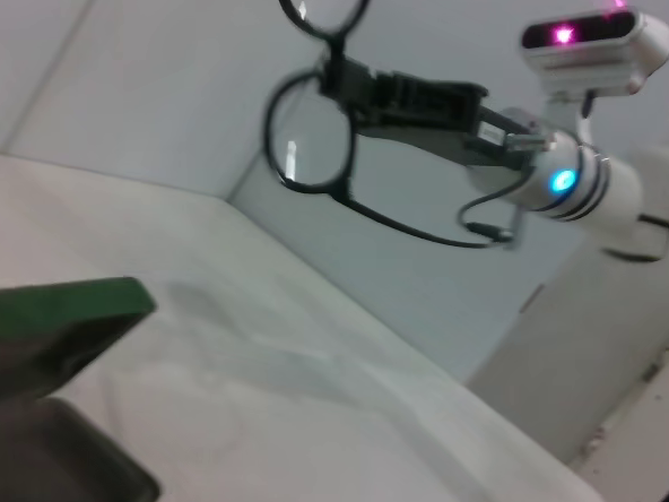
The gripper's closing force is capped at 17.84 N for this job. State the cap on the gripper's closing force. 17.84 N
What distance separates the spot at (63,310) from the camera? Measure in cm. Around 21.6 centimeters.
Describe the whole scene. A white robot arm with a glowing blue light reaches in from the right, and its dark gripper is holding a pair of dark-rimmed glasses above a white surface. Pale walls stand behind it, and a green and dark object sits at the lower left edge.
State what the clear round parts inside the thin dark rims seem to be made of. Clear plastic or glass
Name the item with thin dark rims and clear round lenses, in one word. Glasses
